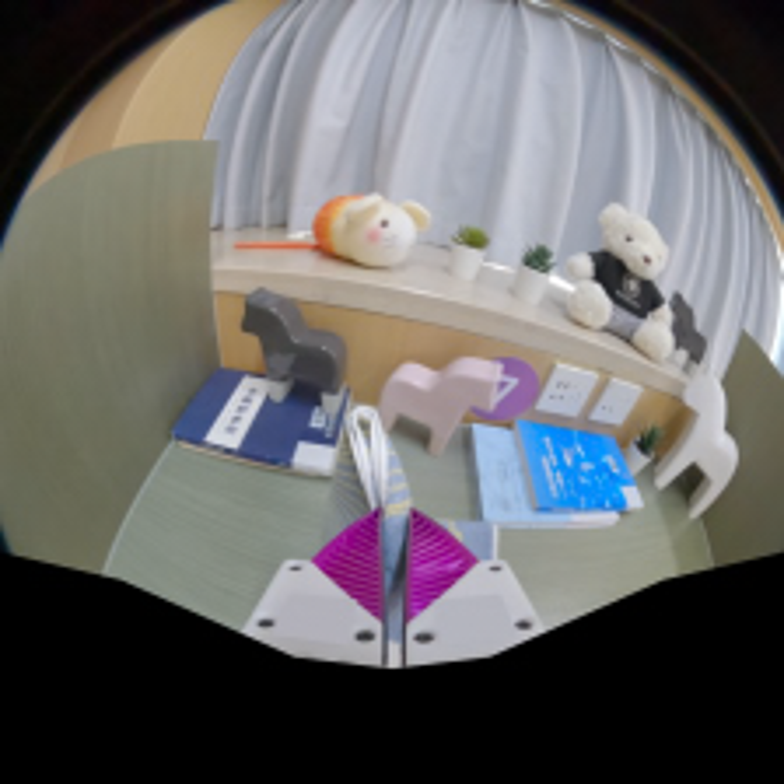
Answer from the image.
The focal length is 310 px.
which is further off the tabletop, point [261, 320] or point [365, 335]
Point [261, 320]
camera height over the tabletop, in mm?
~318 millimeters
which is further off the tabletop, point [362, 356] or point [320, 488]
Point [362, 356]
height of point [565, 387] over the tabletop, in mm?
~113 millimeters
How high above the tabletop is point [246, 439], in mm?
~33 millimeters
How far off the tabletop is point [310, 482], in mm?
~0 millimeters
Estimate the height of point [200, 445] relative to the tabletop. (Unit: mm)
~22 millimeters
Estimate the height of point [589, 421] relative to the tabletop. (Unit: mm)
~57 millimeters
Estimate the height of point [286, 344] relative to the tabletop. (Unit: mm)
~132 millimeters
